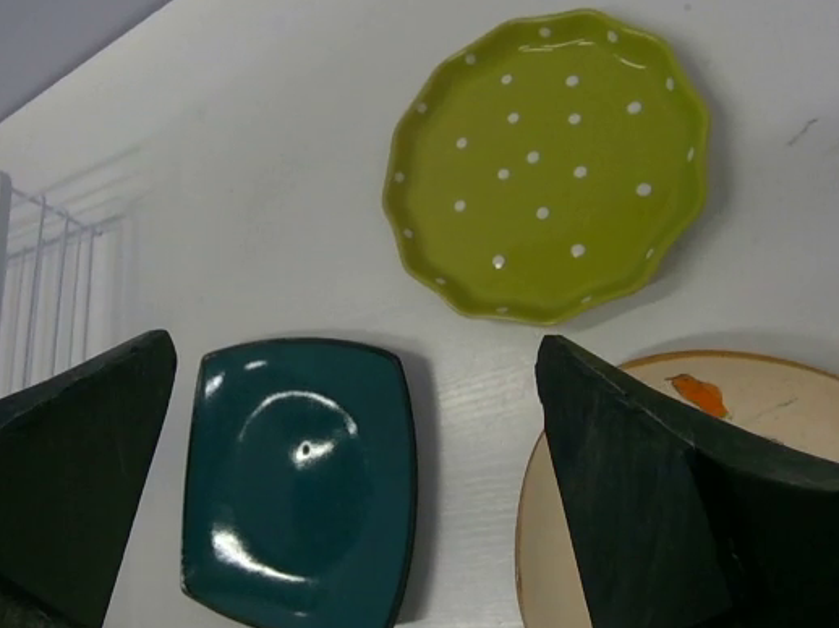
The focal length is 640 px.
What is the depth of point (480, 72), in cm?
41.8
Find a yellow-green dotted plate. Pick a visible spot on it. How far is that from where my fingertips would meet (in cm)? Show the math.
Where the fingertips would meet: at (353, 346), depth ≈ 14.9 cm
Yellow-green dotted plate: at (545, 182), depth ≈ 38.4 cm
Ahead = object depth − fingertip depth = 38.4 − 14.9 = 23.5 cm
Right of the fingertips ≈ 10.7 cm
Down from the fingertips ≈ -7.0 cm
Distance = √(ahead² + right² + down²) = √(23.5² + 10.7² + (-7.0)²) = 26.8 cm
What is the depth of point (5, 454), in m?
0.083
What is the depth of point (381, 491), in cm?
38.0
